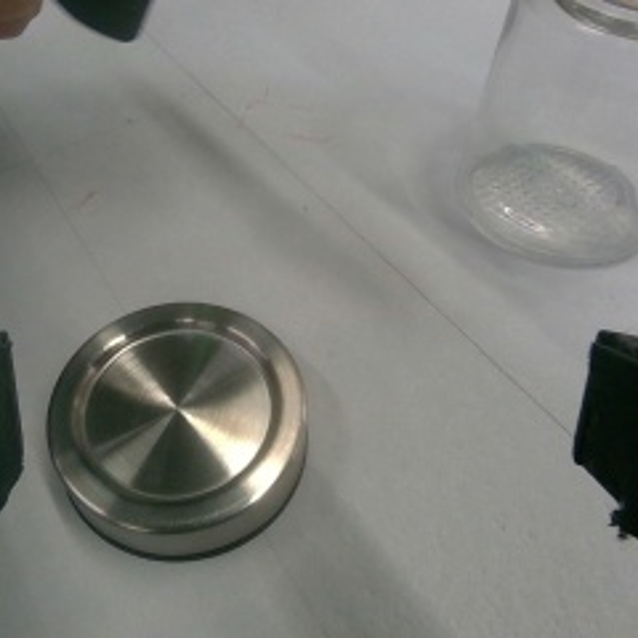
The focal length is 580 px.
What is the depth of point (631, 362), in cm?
8.1
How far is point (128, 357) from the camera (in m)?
0.169
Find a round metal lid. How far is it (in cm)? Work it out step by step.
Location: (179, 405)
Edge pixels: (49, 430), (304, 430)
Size in pixels = 304 - 49 = 255 px
True size: about 6.9 cm
Depth = focal length * true size / size in pixels = 580 * 6.9 / 255 = 15.7 cm
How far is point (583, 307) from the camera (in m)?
0.198
